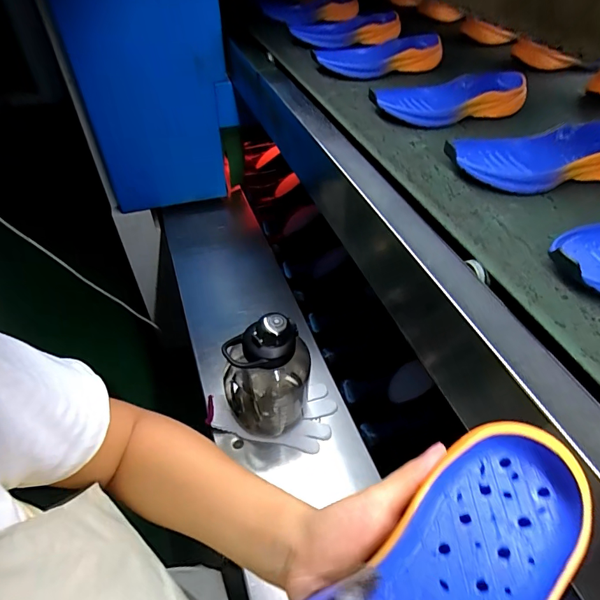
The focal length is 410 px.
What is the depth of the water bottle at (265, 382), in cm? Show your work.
Edge pixels: (267, 313), (267, 436)
Physical size ≈ 19.3 cm
Size in pixels = 436 − 313 = 123 px
Depth = focal length × physical size / size in pixels = 410 × 19.3 / 123 = 64.3 cm
